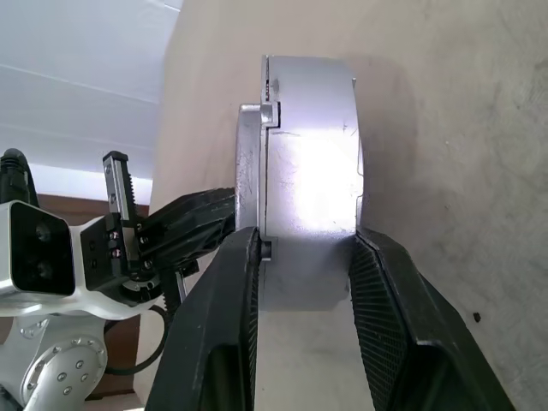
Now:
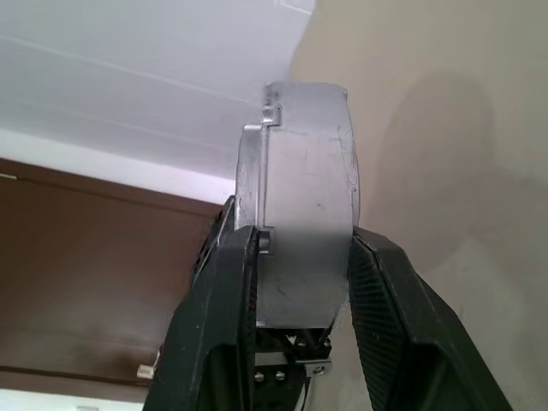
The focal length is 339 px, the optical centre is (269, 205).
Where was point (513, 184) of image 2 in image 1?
hidden
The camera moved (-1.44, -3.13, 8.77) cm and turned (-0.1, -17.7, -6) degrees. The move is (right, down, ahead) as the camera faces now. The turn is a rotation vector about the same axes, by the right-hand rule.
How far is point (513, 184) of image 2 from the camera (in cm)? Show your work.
Same point in image 1: hidden, so can't triangulate
Estimated depth ≈ 13.2 cm
